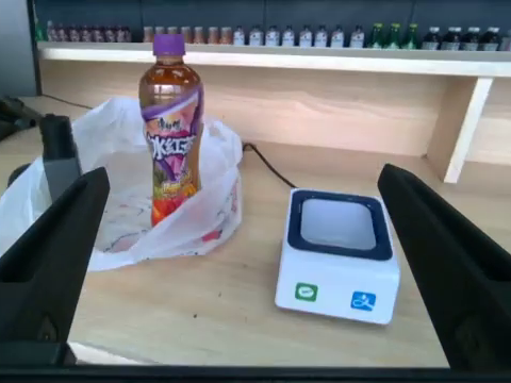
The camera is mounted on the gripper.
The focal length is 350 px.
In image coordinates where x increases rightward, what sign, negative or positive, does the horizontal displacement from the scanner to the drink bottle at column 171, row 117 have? negative
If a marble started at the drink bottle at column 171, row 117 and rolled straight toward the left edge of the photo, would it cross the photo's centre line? no
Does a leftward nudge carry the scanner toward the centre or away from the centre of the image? toward the centre
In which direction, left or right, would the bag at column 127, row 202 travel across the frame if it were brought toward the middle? right
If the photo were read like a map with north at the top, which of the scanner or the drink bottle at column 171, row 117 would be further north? the drink bottle
